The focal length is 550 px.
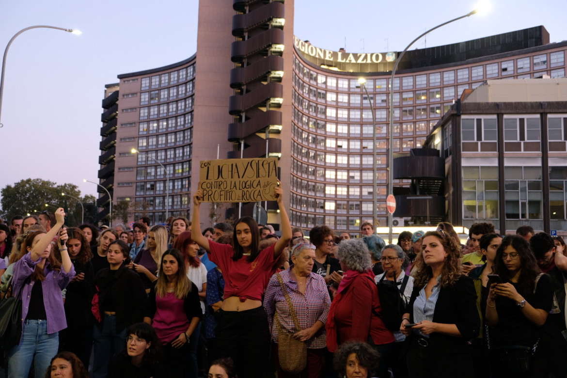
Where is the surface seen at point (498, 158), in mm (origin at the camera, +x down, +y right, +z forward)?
(-2297, 16339, 41594)

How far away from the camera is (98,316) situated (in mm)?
7508

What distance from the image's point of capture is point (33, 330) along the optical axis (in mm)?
6418

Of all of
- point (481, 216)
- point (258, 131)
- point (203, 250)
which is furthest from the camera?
point (258, 131)

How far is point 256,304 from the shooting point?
6.41 m

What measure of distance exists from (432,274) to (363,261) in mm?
1116

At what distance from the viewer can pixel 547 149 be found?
4109 cm

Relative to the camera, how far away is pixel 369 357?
18.9ft

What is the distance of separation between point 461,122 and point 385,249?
37167 millimetres

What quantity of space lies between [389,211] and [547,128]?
86.4 feet

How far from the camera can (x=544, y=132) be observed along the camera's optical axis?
41.1 meters

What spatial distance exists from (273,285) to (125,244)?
7.78 feet

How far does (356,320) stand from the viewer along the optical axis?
249 inches

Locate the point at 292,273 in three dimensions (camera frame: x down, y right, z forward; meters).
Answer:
(1.08, 0.12, 7.04)

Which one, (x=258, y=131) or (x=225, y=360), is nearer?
(x=225, y=360)

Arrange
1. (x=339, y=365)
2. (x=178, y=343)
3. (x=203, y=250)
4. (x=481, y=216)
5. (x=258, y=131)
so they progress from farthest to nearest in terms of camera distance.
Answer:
(x=258, y=131)
(x=481, y=216)
(x=203, y=250)
(x=178, y=343)
(x=339, y=365)

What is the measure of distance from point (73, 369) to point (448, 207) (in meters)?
40.5

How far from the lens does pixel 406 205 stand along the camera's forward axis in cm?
4319

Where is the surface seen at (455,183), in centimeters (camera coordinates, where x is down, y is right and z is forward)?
(-38, 1298, 4144)

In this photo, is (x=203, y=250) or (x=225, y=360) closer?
(x=225, y=360)

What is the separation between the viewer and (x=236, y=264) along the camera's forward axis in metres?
6.58

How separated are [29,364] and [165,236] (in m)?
2.77
